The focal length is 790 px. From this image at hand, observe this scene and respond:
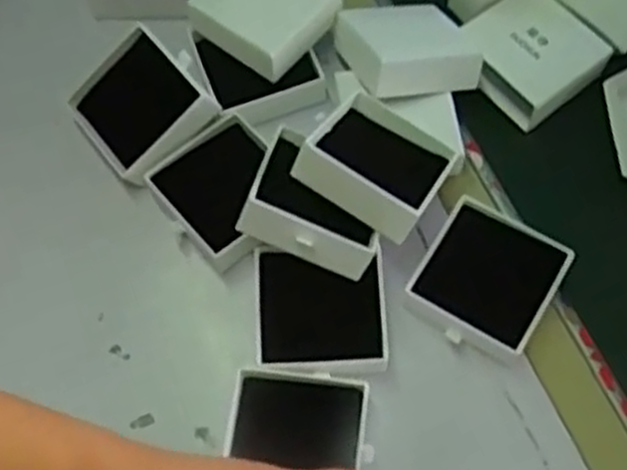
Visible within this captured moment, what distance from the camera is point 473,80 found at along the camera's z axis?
62.2cm

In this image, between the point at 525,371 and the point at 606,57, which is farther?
the point at 606,57

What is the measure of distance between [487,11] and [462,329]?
28.5 cm

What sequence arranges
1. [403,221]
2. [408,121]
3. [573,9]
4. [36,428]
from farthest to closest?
[573,9] → [408,121] → [403,221] → [36,428]

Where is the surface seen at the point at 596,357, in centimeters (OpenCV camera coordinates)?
(20.5, 8.9, 57.0)

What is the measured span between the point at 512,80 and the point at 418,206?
6.94 inches

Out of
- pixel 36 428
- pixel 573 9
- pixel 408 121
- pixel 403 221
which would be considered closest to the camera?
pixel 36 428

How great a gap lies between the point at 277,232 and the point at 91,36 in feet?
0.98

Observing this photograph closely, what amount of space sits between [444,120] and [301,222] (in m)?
0.16

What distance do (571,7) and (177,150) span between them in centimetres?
35.5

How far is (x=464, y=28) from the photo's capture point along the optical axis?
2.159 ft

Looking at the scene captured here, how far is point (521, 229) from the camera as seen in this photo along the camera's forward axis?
57.5cm

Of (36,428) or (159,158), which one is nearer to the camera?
(36,428)

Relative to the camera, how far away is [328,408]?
55.1cm

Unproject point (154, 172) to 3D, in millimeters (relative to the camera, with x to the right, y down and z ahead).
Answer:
(-121, -47, 605)

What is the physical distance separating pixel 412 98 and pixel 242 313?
0.21m

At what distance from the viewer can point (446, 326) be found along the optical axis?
0.55 meters

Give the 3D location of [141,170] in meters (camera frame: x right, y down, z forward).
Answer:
(-0.131, -0.049, 0.607)

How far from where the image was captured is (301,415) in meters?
0.55

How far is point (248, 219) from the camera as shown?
52.1 centimetres

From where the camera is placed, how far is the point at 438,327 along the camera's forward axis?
557 mm

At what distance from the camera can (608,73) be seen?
2.140 feet

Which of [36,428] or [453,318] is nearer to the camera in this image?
[36,428]
